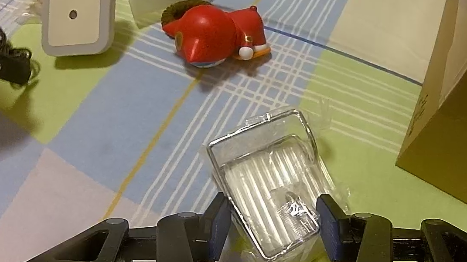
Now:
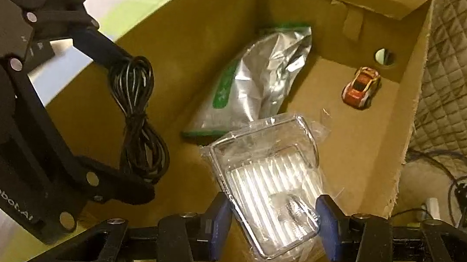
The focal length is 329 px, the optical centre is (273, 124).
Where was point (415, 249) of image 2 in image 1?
on the gripper
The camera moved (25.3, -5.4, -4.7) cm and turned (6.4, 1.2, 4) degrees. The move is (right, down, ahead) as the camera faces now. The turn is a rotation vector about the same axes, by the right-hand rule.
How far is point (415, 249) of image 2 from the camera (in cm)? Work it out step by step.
Same point in image 1: it moves with the camera, so can't triangulate
Estimated depth ≈ 8.3 cm
